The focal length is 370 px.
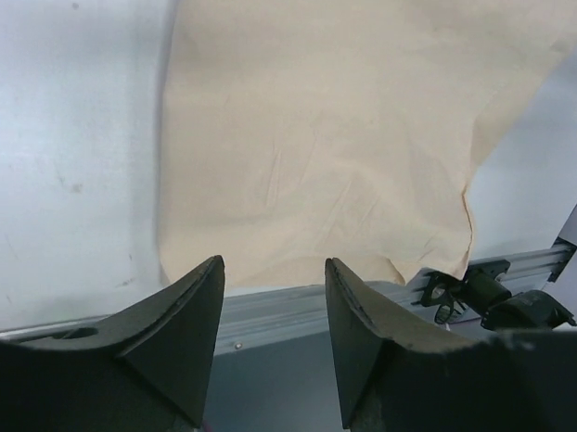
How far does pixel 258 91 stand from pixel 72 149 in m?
0.154

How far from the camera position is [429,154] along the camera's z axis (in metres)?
0.439

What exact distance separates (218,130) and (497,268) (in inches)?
22.59

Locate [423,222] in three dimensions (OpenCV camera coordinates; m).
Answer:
(0.168, 0.008, 0.452)

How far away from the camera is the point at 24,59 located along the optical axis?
0.238 meters

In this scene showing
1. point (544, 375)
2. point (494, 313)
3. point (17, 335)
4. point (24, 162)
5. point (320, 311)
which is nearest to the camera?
point (544, 375)

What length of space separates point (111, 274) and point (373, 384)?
328 millimetres

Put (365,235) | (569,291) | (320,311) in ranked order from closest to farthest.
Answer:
(365,235), (320,311), (569,291)

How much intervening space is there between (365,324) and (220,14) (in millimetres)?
270

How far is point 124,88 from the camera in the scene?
0.271 metres

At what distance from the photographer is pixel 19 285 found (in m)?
0.306

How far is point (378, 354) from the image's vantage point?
62 mm

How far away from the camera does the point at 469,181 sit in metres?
0.498

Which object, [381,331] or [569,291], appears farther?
[569,291]

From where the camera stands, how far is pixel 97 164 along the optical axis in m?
0.288

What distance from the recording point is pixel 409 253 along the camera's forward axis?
1.527 ft

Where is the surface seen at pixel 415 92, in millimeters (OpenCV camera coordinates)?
(134, -131, 387)

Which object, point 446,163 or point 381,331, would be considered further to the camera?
point 446,163

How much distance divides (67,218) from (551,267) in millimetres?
886

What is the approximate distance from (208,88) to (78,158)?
0.375 feet

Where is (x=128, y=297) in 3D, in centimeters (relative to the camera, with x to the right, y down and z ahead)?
(-15.8, 8.0, 35.6)

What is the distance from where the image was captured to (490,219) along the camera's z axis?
1.867ft

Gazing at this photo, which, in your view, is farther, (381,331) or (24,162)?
(24,162)
